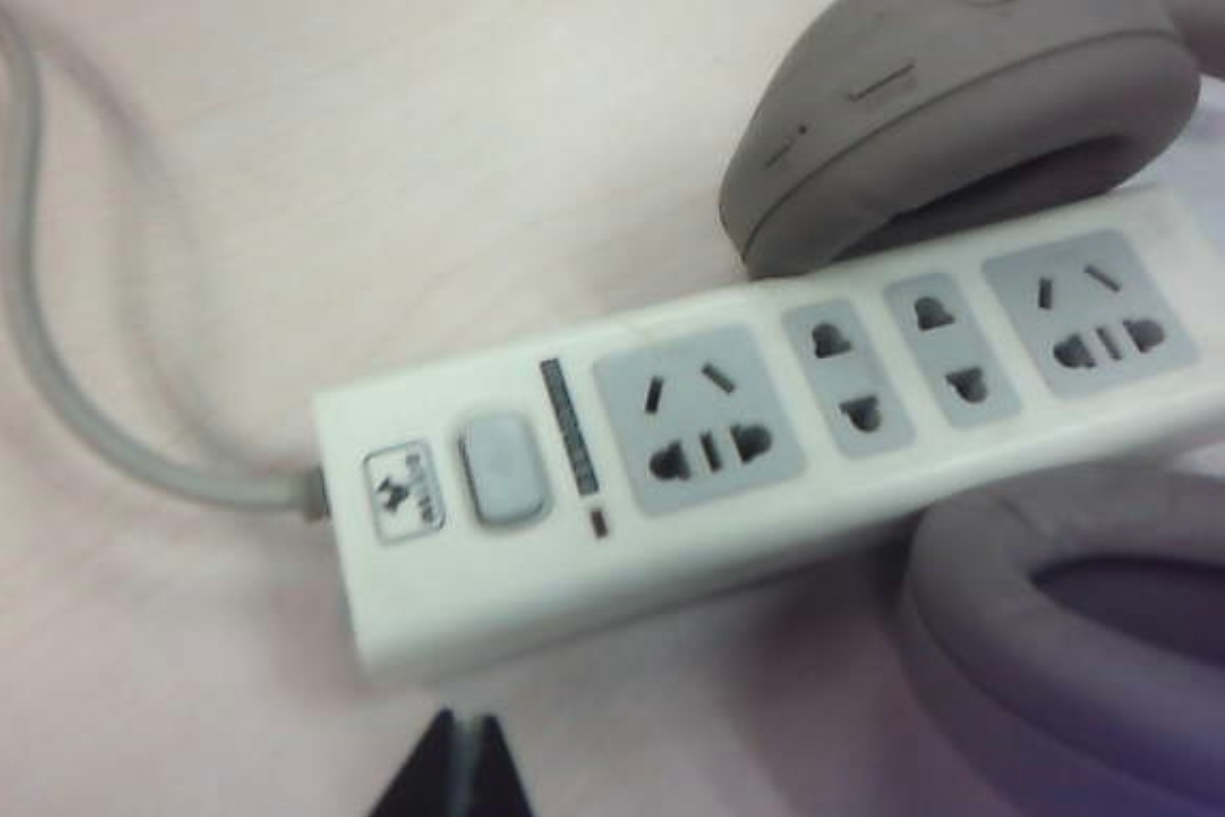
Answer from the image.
1. will need to grip the button, how wide is it
It measures about 1.5 cm.
2. Report the longest visible dimension of the button.
Around 2.2 cm, longest side.
3. If I'm looking through this camera, how far away is the pale wooden table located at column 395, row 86?
That's 26.8 cm.
4. Give the 3D distance separating the pale wooden table and the button located at column 502, row 472.
My estimate is 13.4 cm.
